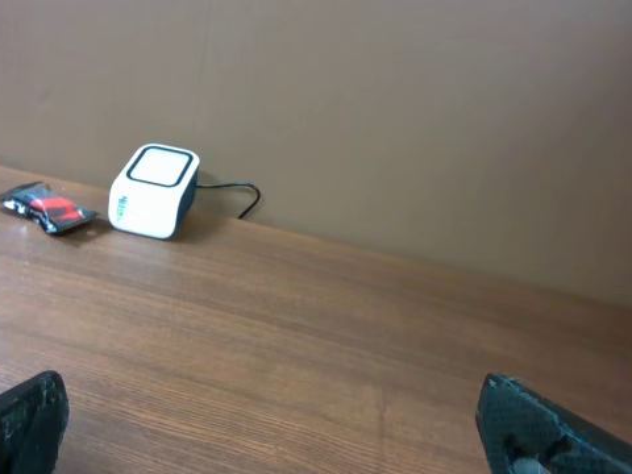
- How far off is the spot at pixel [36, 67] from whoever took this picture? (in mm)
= 583
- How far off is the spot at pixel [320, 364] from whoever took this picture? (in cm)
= 39.3
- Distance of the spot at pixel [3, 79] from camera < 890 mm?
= yes
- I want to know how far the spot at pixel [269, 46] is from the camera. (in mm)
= 560
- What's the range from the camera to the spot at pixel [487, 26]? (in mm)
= 539
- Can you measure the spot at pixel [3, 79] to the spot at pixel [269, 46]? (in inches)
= 16.1
